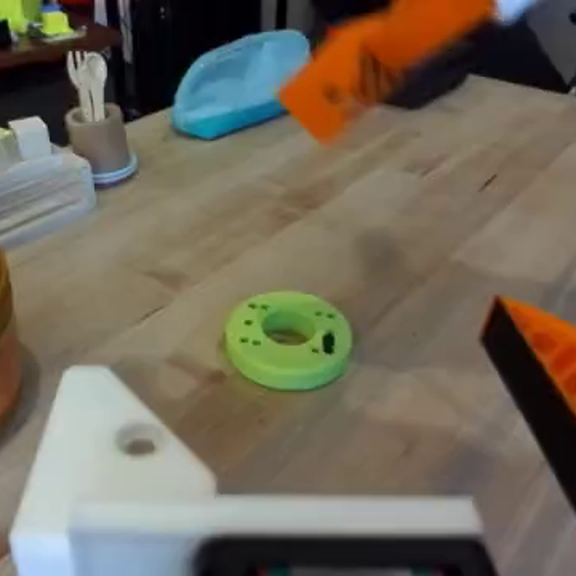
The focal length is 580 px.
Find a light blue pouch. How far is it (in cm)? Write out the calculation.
Location: (224, 101)
Endpoints: (227, 45), (255, 123)
Span in pixels = √((255 − 227)² + (123 − 45)²) = 83 px
Real span ≈ 9.9 cm
Distance from the camera = focal length × real span / span in pixels = 580 × 9.9 / 83 = 69.2 cm
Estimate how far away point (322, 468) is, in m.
0.341
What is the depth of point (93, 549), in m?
0.086
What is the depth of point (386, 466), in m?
0.342
